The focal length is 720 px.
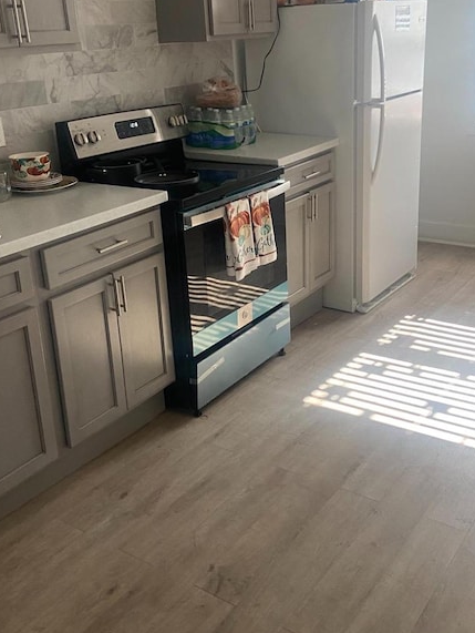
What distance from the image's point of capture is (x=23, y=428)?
2278 millimetres

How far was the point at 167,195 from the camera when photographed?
261 cm

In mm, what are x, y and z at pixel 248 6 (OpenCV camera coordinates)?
(52, -1470, 3303)

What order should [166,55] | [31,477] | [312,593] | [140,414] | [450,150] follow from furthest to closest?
[450,150], [166,55], [140,414], [31,477], [312,593]

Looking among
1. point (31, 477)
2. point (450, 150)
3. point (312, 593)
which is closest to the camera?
point (312, 593)

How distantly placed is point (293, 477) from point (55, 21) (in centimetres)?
178

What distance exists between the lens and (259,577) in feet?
6.83

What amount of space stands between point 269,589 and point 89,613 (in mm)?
491

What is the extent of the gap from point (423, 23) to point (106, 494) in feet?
9.52

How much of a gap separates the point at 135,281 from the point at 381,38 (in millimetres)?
1794

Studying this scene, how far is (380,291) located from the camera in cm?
394

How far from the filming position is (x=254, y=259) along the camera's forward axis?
2.93 m

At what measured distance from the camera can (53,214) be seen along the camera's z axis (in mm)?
2342

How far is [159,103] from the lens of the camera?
11.2 ft

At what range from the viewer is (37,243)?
7.01 feet

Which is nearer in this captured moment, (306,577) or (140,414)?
(306,577)

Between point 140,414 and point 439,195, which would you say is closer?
point 140,414

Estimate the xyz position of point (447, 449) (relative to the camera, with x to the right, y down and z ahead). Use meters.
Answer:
(0.76, 0.48, 2.62)

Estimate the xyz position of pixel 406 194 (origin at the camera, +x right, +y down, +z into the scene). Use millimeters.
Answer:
(962, -692, 4009)

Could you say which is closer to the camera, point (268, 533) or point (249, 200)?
point (268, 533)

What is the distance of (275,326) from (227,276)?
474 mm

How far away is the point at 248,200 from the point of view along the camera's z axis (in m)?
2.87

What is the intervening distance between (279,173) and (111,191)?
2.58 feet
